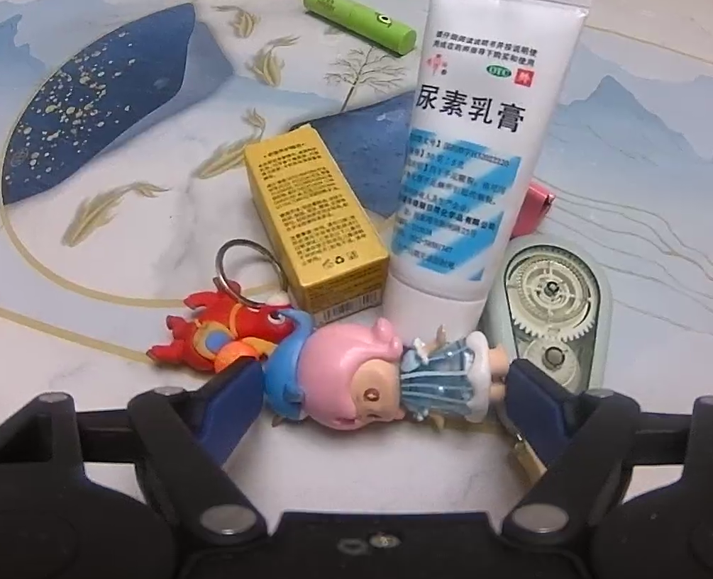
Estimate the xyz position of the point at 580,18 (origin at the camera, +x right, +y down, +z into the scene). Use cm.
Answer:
(6.6, -7.9, 13.1)

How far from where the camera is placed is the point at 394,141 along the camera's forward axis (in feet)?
0.806

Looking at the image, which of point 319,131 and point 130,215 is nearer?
point 130,215

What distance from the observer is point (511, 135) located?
0.472 ft

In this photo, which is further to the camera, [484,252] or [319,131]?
[319,131]

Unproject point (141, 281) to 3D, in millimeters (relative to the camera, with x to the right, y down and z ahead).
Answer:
(-87, -2, 202)

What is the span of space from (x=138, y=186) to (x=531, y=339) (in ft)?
0.600

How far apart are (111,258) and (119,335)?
0.038 meters

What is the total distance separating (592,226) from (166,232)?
0.188m

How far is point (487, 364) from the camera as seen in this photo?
15.0cm

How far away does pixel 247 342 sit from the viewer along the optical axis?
176mm

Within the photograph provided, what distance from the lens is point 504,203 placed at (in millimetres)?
150

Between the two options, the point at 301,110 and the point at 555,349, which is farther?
the point at 301,110

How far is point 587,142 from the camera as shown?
0.823ft

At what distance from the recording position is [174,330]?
17.7 cm

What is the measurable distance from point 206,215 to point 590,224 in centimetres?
17.1

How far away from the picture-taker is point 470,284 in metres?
0.159
